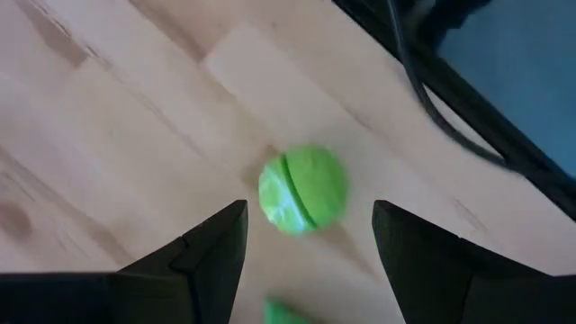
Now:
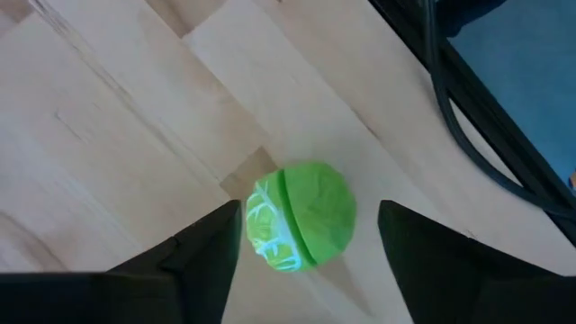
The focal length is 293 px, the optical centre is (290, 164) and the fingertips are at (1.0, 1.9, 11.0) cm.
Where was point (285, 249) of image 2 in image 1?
[291, 215]
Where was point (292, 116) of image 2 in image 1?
[291, 113]
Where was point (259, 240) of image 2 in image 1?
[269, 208]
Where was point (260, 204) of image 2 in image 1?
[268, 179]
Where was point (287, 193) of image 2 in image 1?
[288, 169]
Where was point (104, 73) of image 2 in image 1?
[141, 96]
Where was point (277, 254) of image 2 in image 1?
[284, 219]
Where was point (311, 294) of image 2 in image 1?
[316, 253]
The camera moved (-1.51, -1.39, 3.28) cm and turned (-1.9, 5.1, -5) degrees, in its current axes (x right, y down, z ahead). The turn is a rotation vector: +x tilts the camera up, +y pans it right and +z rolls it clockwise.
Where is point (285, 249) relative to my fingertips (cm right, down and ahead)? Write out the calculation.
In image 1: (291, 215)
Lens distortion: small
With the camera's turn undone = (291, 215) rotated by (1.9, -5.1, 5) degrees = (261, 204)
Parallax in y = 204 − 249 = -45 px
Pixels from centre = 204 − 164 = 40 px
Depth = (focal length × move down − pixels from centre × move ahead) / parallax = (293 × (-1.39) − 40 × 3.28) / (-45) = (-407.27 − 131.2) / (-45) = -538.47 / (-45) = 12.0 cm
Right of the camera = (x − centre x) × depth / focal length = (285 − 290) × 12.0 / 293 = -0.2 cm
Down from the camera = (y − centre y) × depth / focal length = (249 − 164) × 12.0 / 293 = 3.5 cm
Offset = (right, down, depth) − fingertips = (-0.2, 3.5, 12.0) − (1.0, 1.9, 11.0) = (-1.2, 1.6, 1.0) cm
Between the fingers? no
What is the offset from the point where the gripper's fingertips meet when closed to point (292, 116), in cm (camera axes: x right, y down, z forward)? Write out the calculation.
In image 1: (291, 113)
Lens distortion: small
With the camera's turn undone = (291, 113) rotated by (1.9, -5.1, 5) degrees = (270, 102)
Parallax in x = 270 − 292 = -22 px
Pixels from centre = 270 − 290 = -20 px
Depth = (focal length × move right − pixels from centre × move ahead) / parallax = (293 × (-1.51) − (-20) × 3.28) / (-22) = (-442.43 − (-65.6)) / (-22) = -376.83 / (-22) = 17.1 cm
Right of the camera = (x − centre x) × depth / focal length = (292 − 290) × 17.1 / 293 = 0.1 cm
Down from the camera = (y − centre y) × depth / focal length = (116 − 164) × 17.1 / 293 = -2.8 cm
Offset = (right, down, depth) − fingertips = (0.1, -2.8, 17.1) − (1.0, 1.9, 11.0) = (-0.9, -4.7, 6.1) cm
Between the fingers? no
